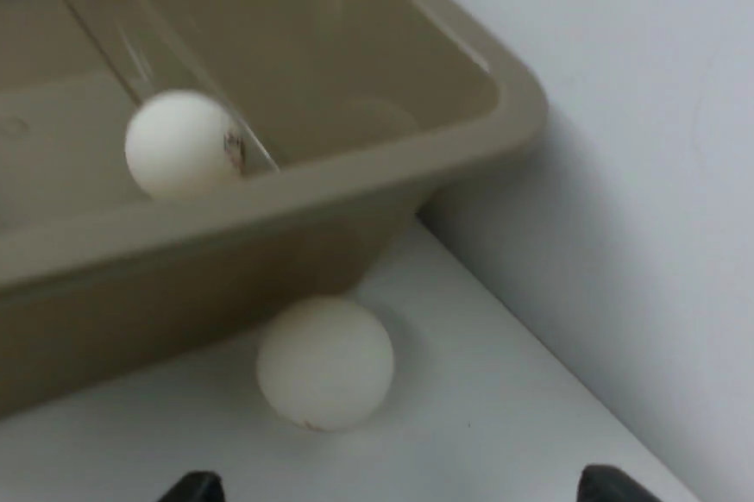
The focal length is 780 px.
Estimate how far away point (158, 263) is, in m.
0.159
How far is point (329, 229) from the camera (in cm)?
21.9
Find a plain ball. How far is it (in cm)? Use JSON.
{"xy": [324, 354], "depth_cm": 22.2}
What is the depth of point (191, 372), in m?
0.246
